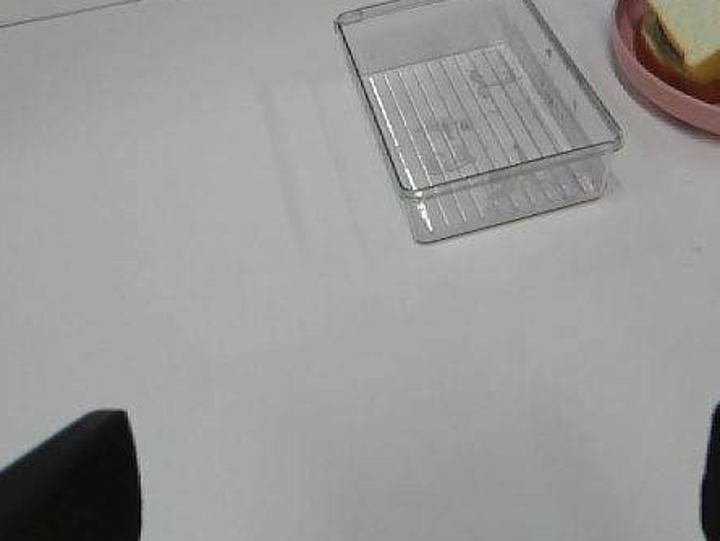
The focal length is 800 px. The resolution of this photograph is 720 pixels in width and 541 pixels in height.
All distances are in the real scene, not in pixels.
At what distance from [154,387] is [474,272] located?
185 mm

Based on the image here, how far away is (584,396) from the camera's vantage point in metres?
0.395

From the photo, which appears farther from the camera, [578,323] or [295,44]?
[295,44]

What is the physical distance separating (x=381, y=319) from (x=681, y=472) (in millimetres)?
171

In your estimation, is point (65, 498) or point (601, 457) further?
point (601, 457)

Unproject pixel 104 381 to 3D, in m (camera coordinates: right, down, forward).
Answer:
(-0.135, 0.058, 0.438)

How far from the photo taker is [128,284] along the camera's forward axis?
1.579 feet

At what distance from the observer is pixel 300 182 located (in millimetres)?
520

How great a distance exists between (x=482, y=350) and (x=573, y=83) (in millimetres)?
184

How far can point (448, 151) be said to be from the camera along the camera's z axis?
1.713 ft

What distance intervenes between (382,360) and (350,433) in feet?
0.146

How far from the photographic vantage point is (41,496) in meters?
0.096

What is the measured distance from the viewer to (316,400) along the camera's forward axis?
1.357 ft

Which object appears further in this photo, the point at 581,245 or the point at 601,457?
the point at 581,245

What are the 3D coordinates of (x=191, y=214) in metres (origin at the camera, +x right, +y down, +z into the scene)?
(-0.106, -0.035, 0.513)

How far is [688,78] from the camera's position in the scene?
506 millimetres

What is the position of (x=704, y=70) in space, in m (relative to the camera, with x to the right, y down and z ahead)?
(0.215, -0.125, 0.485)

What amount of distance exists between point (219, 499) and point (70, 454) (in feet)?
0.973

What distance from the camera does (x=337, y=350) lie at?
17.02 inches

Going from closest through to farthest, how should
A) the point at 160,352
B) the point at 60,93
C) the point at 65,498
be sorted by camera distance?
the point at 65,498
the point at 160,352
the point at 60,93

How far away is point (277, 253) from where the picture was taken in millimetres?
482

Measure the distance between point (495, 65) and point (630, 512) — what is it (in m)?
0.339

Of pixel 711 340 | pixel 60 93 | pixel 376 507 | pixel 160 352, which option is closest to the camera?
pixel 376 507
